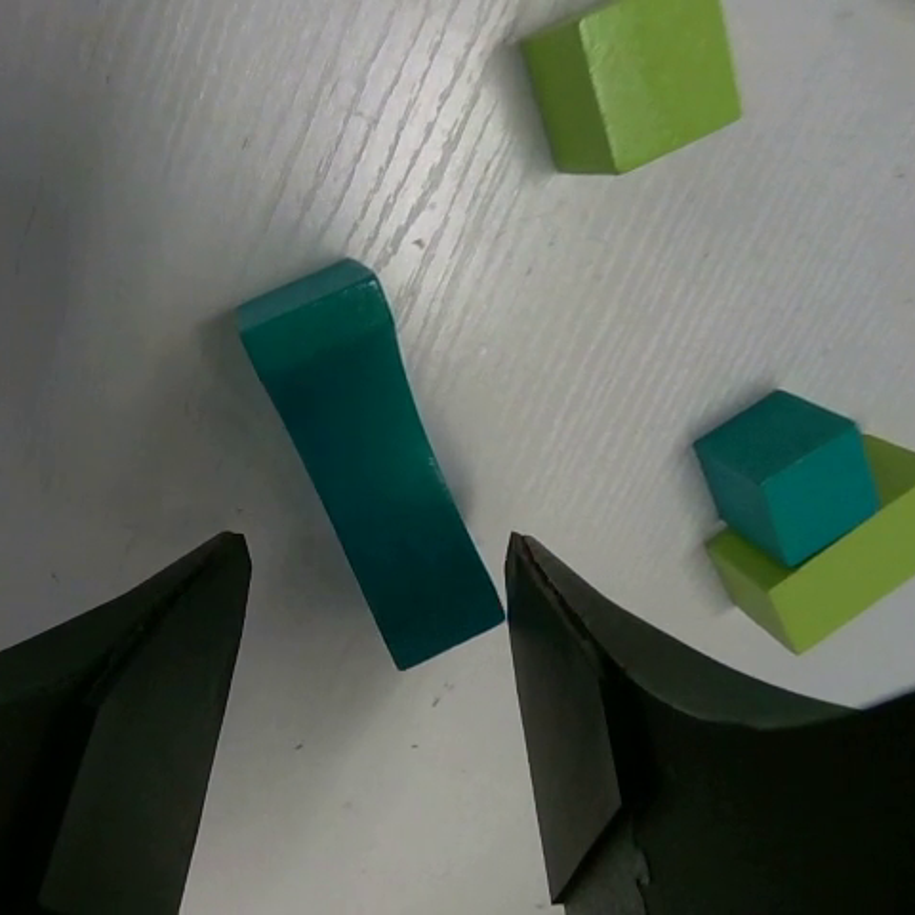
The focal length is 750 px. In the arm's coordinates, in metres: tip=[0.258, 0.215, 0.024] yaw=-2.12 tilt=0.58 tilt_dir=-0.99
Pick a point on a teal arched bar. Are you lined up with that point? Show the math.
Teal arched bar: pixel (359, 439)
Going straight down, the gripper lands at: (374, 551)
Error right in the picture ≈ -0.003 m
Error up in the picture ≈ 0.024 m
Picture right, in the arm's axes = (cos(yaw), sin(yaw)) = (cos(-2.12), sin(-2.12)) = (-0.522, -0.853)
Picture up, in the arm's axes = (-sin(yaw), cos(yaw)) = (0.853, -0.522)
Move = error right × picture right + error up × picture up = -0.003 × (-0.522, -0.853) + 0.024 × (0.853, -0.522) = (0.022, -0.010) m
Target = tip + move = (0.258, 0.215) + (0.022, -0.010) = (0.280, 0.205) m
Length of the move = √(0.022² + (-0.010)²) = 0.024 m
Lined up (within 0.02 m)? 0.024 ≥ 0.02, so no
